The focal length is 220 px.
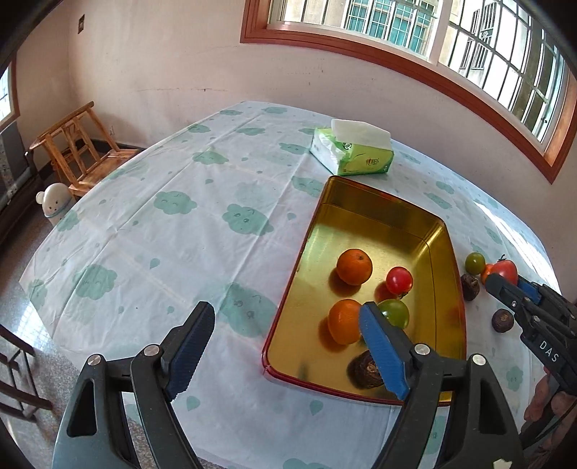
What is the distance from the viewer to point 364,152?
336 mm

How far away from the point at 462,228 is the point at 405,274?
256 millimetres

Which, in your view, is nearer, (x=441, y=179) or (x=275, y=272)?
(x=275, y=272)

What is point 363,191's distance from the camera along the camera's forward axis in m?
0.267

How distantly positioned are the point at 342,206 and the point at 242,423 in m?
0.273

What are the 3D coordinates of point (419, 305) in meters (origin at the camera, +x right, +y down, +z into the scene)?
(0.154, 0.070, 0.218)

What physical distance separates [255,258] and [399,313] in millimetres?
153

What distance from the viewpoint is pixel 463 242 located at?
307mm

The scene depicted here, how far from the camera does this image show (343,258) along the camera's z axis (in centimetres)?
21.7

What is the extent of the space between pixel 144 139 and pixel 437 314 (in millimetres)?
1752

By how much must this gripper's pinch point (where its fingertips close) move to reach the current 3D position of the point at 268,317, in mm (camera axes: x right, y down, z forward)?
(-17, 30, 62)

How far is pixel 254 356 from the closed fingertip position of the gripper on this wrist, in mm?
74

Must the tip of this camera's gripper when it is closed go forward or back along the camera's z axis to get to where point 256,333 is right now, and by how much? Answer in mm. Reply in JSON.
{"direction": "forward", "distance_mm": 51}

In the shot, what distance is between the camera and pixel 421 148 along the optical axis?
69.8 centimetres

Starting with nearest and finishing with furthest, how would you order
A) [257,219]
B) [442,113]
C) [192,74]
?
[257,219] < [442,113] < [192,74]

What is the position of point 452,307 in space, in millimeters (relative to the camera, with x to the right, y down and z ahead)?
(176, 66, 181)

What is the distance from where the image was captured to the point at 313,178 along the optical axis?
342 mm

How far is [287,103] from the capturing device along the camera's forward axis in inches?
30.96

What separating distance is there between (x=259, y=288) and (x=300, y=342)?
0.213ft

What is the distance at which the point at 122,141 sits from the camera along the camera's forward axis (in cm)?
129.1

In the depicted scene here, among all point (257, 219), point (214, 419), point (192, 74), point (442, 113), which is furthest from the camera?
point (192, 74)

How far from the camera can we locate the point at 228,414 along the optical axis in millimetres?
133

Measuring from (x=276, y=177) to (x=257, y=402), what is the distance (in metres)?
0.294

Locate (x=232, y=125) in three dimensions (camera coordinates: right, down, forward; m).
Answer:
(-0.127, -0.281, 0.455)

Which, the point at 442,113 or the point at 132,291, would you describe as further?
the point at 442,113

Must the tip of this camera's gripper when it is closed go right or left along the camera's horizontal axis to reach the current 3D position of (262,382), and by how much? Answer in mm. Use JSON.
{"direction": "left", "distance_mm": 20}

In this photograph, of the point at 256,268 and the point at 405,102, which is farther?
the point at 405,102
